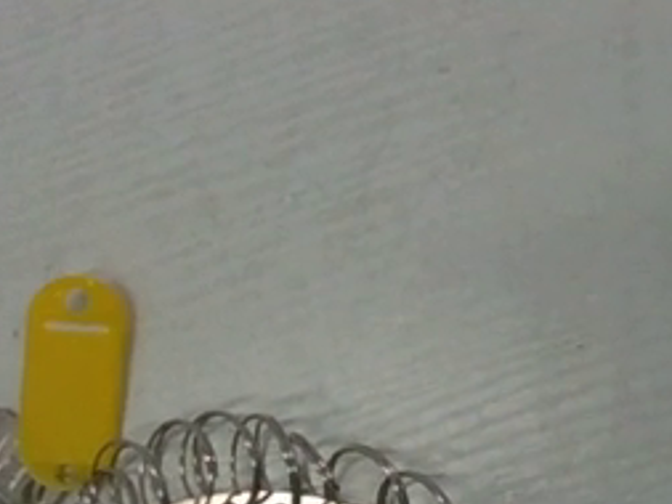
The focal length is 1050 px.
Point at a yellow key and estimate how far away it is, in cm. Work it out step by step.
Pixel: (81, 316)
Endpoints: (64, 489), (83, 278)
Span in pixels = √((83 − 64)² + (489 − 278)²) = 212 px
Real span ≈ 4.7 cm
Distance = focal length × real span / span in pixels = 1050 × 4.7 / 212 = 23.3 cm
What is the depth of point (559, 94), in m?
0.204
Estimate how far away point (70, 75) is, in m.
0.237
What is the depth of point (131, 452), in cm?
22.7
